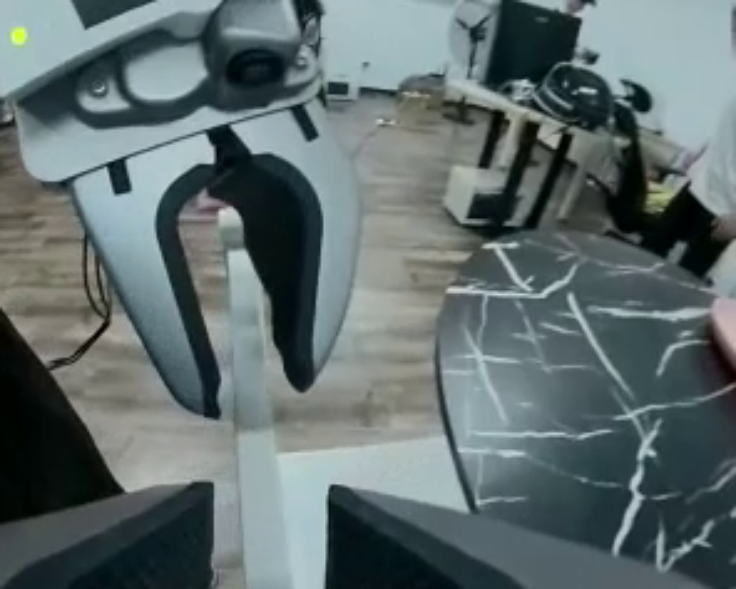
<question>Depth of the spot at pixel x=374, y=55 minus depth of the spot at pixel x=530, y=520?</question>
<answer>approx. 169.0 inches</answer>
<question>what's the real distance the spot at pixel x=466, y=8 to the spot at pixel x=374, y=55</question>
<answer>approx. 50.9 inches</answer>
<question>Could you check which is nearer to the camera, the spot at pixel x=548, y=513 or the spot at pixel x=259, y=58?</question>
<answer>the spot at pixel x=259, y=58</answer>
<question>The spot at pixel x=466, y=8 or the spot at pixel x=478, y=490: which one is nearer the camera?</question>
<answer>the spot at pixel x=478, y=490</answer>
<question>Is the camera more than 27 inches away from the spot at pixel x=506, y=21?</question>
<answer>yes</answer>
